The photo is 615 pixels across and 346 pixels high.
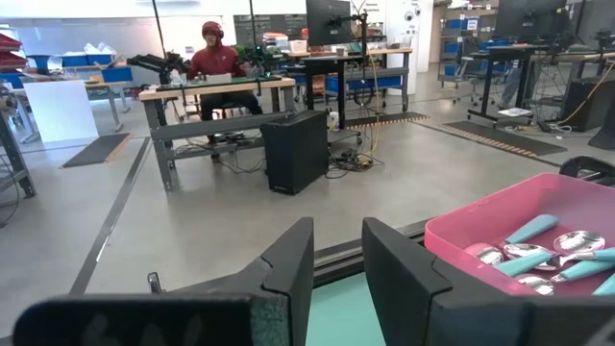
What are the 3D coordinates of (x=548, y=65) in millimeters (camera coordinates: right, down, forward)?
(3140, -1456, 4056)

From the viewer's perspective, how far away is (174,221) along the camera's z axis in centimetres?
226.5

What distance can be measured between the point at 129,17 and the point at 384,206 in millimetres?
4484

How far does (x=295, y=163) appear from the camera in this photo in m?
2.439

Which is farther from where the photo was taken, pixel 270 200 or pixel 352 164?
pixel 352 164

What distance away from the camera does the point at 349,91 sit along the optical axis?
388.2cm

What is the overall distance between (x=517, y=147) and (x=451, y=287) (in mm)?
3820

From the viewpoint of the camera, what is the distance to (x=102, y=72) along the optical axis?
4.385m

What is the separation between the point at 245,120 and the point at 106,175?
1.766m

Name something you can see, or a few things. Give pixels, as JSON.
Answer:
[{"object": "person", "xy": [213, 59]}]

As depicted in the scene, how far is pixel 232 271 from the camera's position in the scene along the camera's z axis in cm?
171.2

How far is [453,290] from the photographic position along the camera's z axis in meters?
0.059

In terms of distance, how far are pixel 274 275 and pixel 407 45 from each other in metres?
5.687

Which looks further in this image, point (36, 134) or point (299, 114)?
point (36, 134)

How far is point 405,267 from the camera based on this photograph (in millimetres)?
69

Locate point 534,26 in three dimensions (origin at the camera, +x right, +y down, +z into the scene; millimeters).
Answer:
(2706, -1804, 3704)

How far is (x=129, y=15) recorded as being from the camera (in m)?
4.341

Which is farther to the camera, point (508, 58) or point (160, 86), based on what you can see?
point (508, 58)
